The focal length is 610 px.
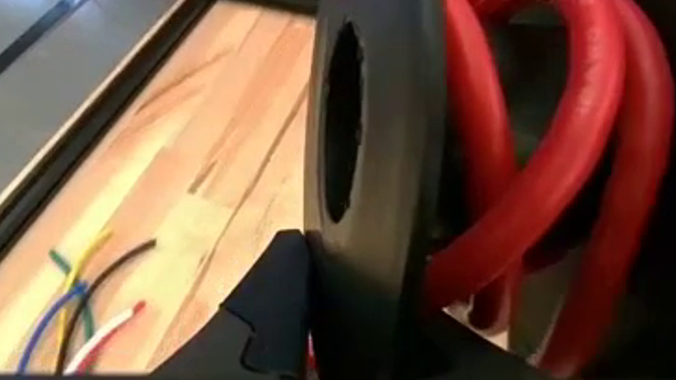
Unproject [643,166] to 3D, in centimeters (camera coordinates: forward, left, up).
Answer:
(8.2, -3.8, 0.3)

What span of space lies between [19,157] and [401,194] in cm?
174.9

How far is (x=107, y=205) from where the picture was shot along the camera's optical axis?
1.496 feet

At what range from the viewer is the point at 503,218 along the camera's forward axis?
2.90 inches

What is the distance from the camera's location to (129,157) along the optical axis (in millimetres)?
490

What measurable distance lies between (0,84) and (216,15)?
4.817 ft

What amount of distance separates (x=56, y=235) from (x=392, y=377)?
43.0 centimetres

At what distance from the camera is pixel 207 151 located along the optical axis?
0.502 metres

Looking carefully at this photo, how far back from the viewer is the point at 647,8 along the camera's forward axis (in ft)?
0.315

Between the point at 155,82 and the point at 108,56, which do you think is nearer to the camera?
the point at 155,82

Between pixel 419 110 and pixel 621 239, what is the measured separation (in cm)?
3.9

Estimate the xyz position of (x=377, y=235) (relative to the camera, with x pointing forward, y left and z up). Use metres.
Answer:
(0.070, -0.004, -0.005)

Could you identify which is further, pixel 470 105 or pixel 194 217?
pixel 194 217

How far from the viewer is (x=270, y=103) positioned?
1.794ft

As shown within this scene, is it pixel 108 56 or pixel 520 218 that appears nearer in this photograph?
pixel 520 218

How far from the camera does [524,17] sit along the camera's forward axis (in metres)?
0.098

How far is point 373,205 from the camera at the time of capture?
0.239ft

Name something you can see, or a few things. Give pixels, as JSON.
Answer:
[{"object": "red cord", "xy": [518, 211]}]
